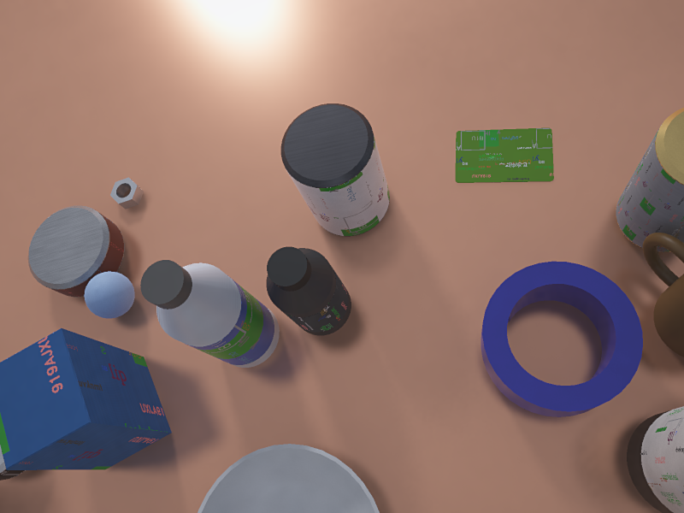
The distance between the camera and the can at 337,168 comes out to 0.45 m.
Of the surface at 48,146 and the card at 504,156, the one in front from the camera's view is the card at 504,156.
The picture puts the nut at 122,189 at a depth of 0.61 m.
The estimated depth of the surface at 336,258 from the camera is 0.54 m.
Of the surface at 54,242 and the surface at 565,305, the more remote from the camera is the surface at 54,242.
The z-distance from the camera to the surface at 82,323 is 0.57 m.
In this image, the depth of the surface at 561,290 is roughly 0.46 m.
